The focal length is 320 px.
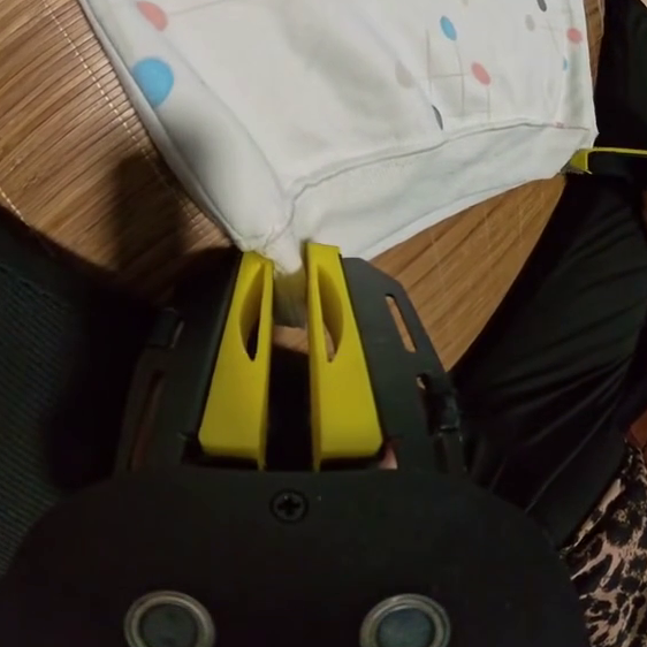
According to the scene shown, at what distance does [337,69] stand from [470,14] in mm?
162

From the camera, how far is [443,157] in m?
0.24

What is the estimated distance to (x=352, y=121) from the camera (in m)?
0.20

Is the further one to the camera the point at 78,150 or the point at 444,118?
the point at 444,118

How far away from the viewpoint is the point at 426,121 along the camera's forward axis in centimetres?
21.5

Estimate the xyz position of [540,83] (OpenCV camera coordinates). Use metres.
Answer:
(0.273, -0.264, 0.269)

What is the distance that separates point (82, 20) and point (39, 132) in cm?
7.7

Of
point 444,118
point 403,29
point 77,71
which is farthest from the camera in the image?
point 444,118

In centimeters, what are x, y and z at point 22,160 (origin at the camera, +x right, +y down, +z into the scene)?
(-18.8, -9.1, 12.8)

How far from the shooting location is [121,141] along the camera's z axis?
15.4cm

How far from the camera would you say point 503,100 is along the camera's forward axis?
249 mm

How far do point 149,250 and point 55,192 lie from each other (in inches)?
2.98

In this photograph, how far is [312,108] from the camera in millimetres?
186

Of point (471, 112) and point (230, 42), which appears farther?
point (471, 112)

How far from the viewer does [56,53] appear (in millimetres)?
105

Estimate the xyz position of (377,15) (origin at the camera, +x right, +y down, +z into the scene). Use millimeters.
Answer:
(45, -209, 158)

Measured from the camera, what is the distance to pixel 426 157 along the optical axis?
0.23 meters

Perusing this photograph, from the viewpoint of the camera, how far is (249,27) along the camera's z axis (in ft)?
0.46

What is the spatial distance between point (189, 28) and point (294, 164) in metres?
0.11

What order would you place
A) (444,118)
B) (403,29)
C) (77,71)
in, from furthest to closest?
(444,118), (403,29), (77,71)

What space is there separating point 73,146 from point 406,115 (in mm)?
237

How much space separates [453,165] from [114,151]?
0.27 meters
